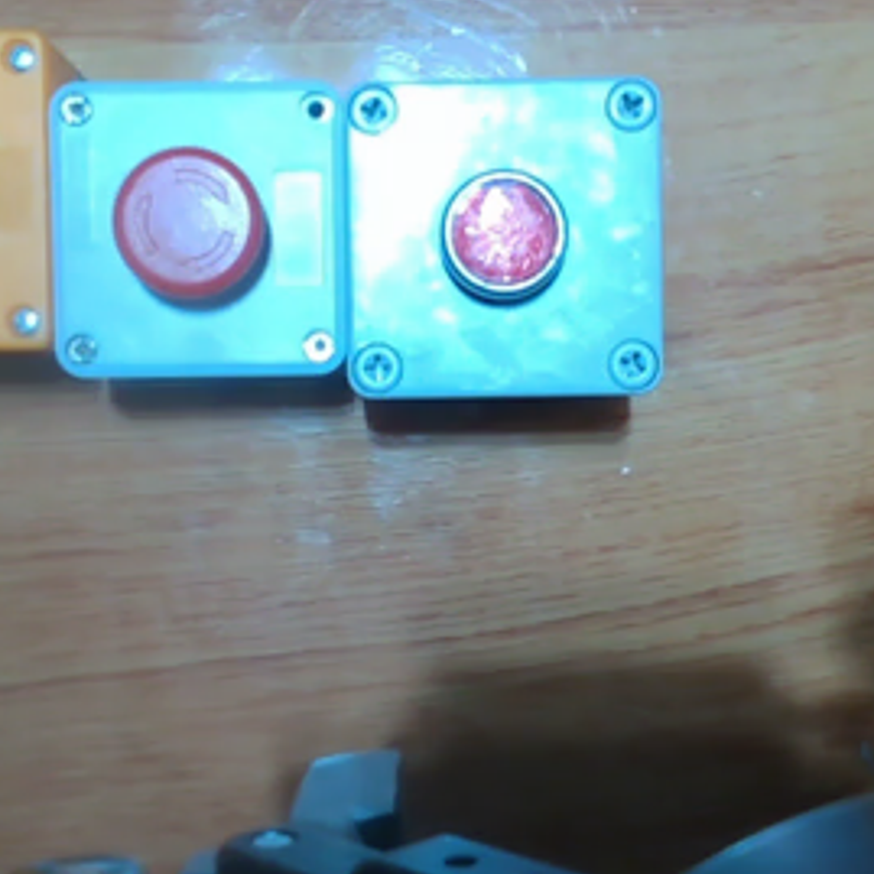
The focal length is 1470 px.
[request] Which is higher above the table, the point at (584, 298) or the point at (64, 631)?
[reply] the point at (584, 298)
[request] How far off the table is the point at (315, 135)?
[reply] ~2.7 inches
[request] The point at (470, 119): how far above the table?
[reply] ~3.4 inches
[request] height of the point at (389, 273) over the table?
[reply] ~3.4 inches
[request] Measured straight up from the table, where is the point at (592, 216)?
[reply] ~3.4 inches
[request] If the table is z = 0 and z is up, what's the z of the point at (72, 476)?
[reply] ~0.0 inches
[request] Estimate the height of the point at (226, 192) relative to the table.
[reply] ~3.4 inches
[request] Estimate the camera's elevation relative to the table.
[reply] ~16.9 inches
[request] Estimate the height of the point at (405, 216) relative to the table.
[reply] ~3.4 inches
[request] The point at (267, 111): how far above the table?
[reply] ~2.7 inches
